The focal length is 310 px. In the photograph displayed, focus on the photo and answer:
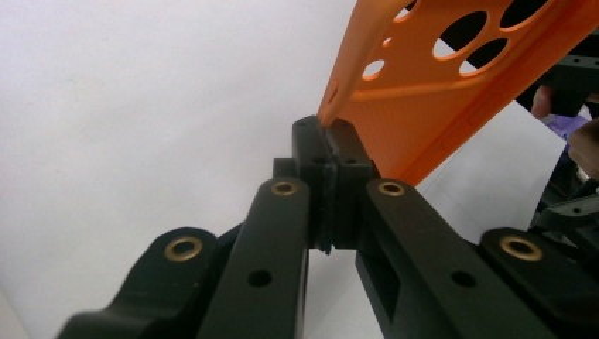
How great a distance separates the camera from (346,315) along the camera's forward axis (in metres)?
0.23

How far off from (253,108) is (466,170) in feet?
0.82

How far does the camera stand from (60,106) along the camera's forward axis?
0.23 metres

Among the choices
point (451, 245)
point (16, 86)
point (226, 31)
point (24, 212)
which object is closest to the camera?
point (451, 245)

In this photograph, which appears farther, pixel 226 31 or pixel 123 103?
pixel 226 31

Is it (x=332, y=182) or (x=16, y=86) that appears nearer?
(x=332, y=182)

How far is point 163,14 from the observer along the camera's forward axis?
31.7cm

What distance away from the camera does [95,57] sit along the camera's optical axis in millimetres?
266

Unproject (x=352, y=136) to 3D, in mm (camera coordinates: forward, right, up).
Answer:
(105, 18, 11)

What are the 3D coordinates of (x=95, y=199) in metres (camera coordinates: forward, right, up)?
(0.211, -0.141, -0.021)

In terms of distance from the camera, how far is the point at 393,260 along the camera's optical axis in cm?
6.4

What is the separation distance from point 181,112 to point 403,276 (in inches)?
9.88

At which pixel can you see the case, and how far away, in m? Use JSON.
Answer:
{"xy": [454, 78], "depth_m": 0.124}

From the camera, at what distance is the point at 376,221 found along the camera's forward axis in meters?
0.07

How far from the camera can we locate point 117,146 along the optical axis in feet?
0.77

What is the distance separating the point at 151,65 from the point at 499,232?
30.1 centimetres

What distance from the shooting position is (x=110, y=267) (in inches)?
7.65

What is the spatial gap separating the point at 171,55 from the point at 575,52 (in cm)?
31.9
